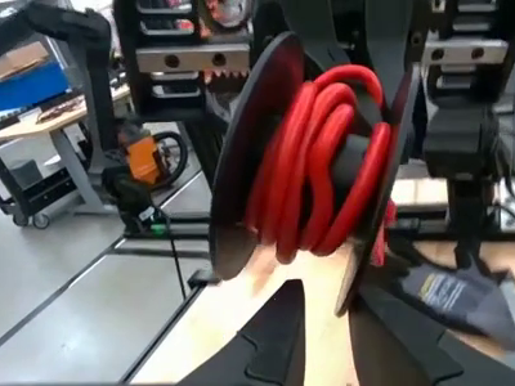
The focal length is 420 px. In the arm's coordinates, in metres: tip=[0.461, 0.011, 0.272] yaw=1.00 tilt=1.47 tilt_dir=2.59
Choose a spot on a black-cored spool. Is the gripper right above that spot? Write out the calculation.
Black-cored spool: pixel (277, 72)
Going straight down, the gripper lands at: (322, 298)
Offset right in the picture ≈ 0.001 m
Offset up in the picture ≈ 0.016 m
Picture right, in the arm's axes = (cos(yaw), sin(yaw)) = (cos(1.00), sin(1.00)) = (0.540, 0.841)
Picture up, in the arm's axes = (-sin(yaw), cos(yaw)) = (-0.841, 0.540)
Move = offset right · picture right + offset up · picture up = 0.001 · (0.540, 0.841) + 0.016 · (-0.841, 0.540) = (-0.013, 0.009) m
New position = tip + move = (0.461, 0.011) + (-0.013, 0.009) = (0.448, 0.020) m
Distance to move = √((-0.013)² + 0.009²) = 0.016 m
Lined up (within 0.02 m)? 0.016 < 0.02, so yes
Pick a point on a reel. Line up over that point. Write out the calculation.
Reel: pixel (345, 191)
Going straight down, the gripper lands at: (322, 298)
Offset right in the picture ≈ 0.012 m
Offset up in the picture ≈ 0.004 m
Picture right, in the arm's axes = (cos(yaw), sin(yaw)) = (cos(1.00), sin(1.00)) = (0.540, 0.841)
Picture up, in the arm's axes = (-sin(yaw), cos(yaw)) = (-0.841, 0.540)
Move = offset right · picture right + offset up · picture up = 0.012 · (0.540, 0.841) + 0.004 · (-0.841, 0.540) = (0.003, 0.012) m
New position = tip + move = (0.461, 0.011) + (0.003, 0.012) = (0.464, 0.023) m
Distance to move = √(0.003² + 0.012²) = 0.012 m
Lined up already (within 0.02 m)? 0.012 < 0.02, so yes
